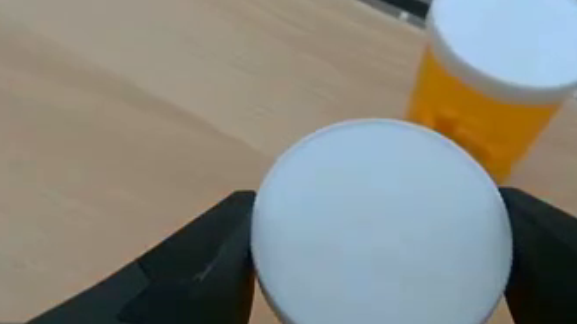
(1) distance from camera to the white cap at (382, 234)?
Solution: 9.2 cm
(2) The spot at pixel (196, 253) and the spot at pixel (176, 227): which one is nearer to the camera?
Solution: the spot at pixel (196, 253)
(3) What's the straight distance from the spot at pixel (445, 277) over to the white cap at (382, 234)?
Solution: 1.2 cm
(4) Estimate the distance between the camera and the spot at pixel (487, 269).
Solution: 8.8 cm
